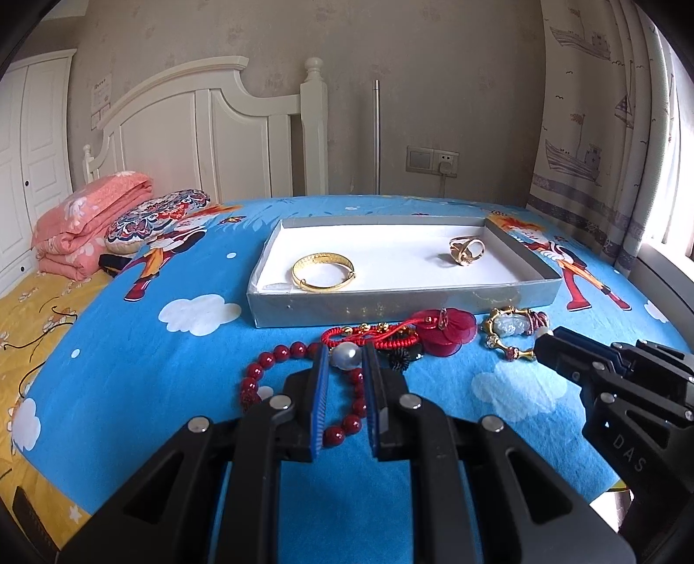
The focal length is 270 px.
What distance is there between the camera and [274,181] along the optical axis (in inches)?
34.85

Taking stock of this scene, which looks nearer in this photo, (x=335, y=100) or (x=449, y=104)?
(x=449, y=104)

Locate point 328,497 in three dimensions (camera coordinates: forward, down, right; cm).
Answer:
(9.9, 10.4, -0.9)

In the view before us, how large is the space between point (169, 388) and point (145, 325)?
0.302 feet

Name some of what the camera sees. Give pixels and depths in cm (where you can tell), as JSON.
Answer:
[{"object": "red cord bracelet", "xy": [368, 335]}, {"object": "patterned pillow", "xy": [159, 216], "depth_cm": 58.0}, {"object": "gold bangle", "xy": [322, 270]}, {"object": "folded pink quilt", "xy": [85, 220]}, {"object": "curtain", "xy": [609, 129]}, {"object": "white headboard", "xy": [207, 129], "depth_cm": 80.8}]

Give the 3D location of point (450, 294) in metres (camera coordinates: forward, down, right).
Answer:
(0.200, 0.010, 0.081)

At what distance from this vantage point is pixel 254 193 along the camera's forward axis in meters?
0.919

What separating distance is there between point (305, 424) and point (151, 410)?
14.4 centimetres

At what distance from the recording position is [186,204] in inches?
25.43

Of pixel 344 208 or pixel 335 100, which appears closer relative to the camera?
pixel 344 208

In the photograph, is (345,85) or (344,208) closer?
(344,208)

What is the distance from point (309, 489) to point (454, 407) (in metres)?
0.096

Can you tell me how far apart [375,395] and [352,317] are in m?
0.128

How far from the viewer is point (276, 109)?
0.747 m

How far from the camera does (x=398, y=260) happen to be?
29.7 cm

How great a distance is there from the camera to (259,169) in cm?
86.8

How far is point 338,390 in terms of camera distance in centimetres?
15.7

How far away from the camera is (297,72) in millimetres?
712
